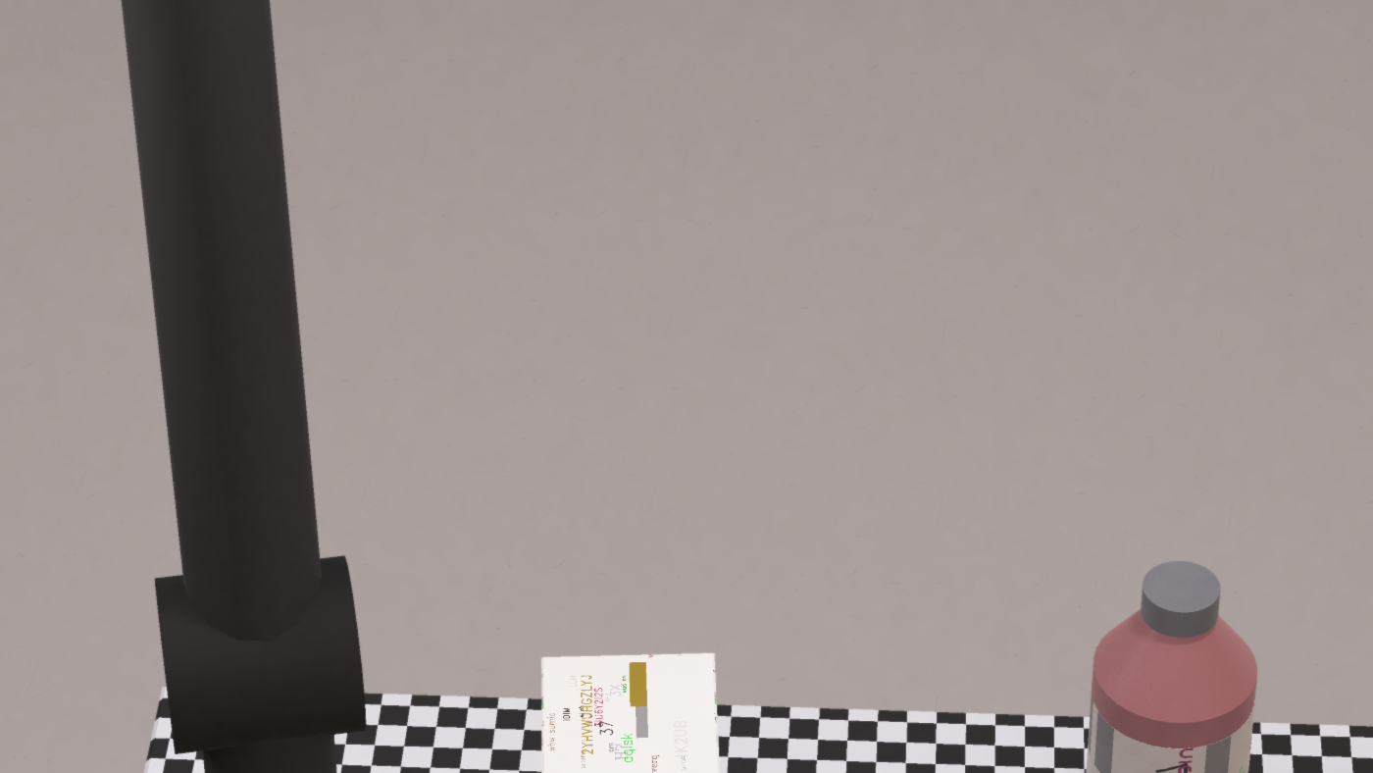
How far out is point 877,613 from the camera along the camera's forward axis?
2.966 metres

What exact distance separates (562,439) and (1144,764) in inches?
52.67

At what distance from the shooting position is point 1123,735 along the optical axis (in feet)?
5.888

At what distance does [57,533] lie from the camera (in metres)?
3.035

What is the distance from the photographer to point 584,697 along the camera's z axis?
1.629 metres

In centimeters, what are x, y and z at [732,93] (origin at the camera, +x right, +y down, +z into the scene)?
(3.4, -21.7, 341.4)

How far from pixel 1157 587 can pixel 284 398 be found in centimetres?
36.5

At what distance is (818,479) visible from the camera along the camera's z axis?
3.070m

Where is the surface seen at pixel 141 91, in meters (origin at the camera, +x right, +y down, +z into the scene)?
(-0.185, -0.100, 1.565)

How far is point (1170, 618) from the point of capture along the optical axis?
1.770 meters

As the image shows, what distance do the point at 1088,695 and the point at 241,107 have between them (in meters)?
1.430

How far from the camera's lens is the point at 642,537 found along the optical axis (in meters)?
3.026

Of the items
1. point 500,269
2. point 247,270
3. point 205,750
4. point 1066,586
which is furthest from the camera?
point 500,269

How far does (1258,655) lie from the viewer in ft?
9.618

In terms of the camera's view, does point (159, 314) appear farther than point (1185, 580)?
No

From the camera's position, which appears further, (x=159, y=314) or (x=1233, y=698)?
(x=1233, y=698)

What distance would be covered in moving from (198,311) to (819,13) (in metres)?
1.934
